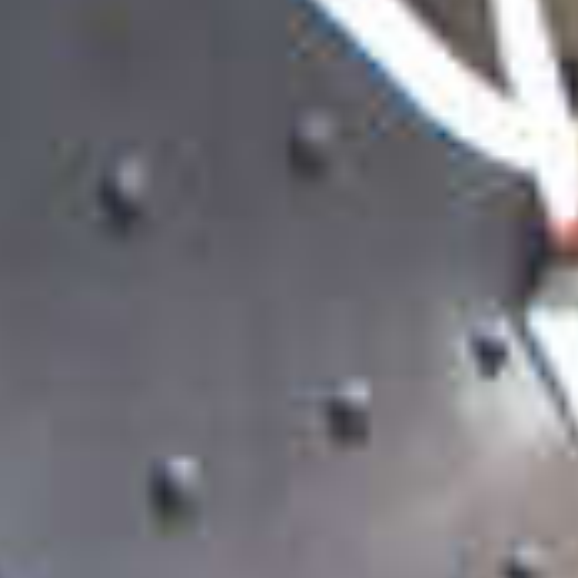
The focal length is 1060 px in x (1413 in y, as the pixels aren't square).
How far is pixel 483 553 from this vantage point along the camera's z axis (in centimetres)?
14.3

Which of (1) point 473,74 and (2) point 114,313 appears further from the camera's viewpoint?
(1) point 473,74

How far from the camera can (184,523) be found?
0.390 ft

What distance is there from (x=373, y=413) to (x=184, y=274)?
0.096ft

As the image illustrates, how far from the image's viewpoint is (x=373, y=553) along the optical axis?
13.3 cm

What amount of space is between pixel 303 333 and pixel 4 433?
0.126ft

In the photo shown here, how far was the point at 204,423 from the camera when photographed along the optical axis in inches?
4.76

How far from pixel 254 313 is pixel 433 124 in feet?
0.11

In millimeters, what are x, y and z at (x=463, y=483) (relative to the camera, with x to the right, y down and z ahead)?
(24, 20, 141)

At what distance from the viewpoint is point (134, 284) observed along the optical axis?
11.7 cm

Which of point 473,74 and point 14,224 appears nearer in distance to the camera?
point 14,224

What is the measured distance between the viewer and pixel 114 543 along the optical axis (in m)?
0.11

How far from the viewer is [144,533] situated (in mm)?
116

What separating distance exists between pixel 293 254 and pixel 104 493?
32mm

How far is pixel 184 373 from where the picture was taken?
12.0 centimetres

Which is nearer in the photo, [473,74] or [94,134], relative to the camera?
[94,134]

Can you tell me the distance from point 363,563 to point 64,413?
42 mm

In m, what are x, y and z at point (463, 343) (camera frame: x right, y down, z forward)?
(0.024, 0.006, 0.143)

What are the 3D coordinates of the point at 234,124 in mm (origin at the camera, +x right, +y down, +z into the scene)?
(-6, -15, 124)

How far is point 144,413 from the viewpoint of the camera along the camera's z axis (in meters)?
0.12

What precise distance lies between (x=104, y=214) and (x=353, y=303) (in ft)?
0.11
